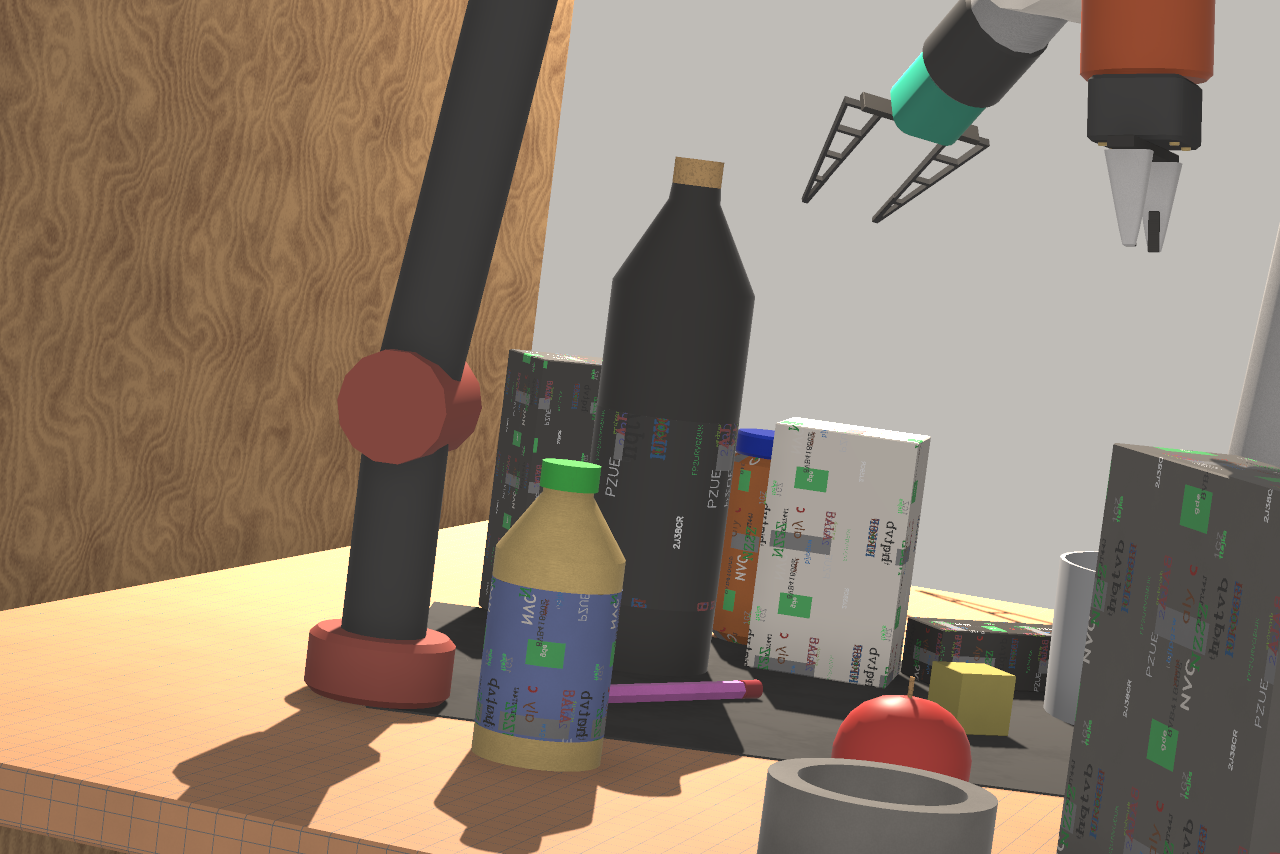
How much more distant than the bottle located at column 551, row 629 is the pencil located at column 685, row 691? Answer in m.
0.24

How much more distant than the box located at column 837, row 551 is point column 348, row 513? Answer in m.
0.33

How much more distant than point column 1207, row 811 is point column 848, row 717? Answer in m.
0.21

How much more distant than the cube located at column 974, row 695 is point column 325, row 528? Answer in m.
0.43

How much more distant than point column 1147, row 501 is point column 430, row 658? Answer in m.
0.26

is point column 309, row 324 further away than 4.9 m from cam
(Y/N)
N

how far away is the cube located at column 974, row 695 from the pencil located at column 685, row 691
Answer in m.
0.17

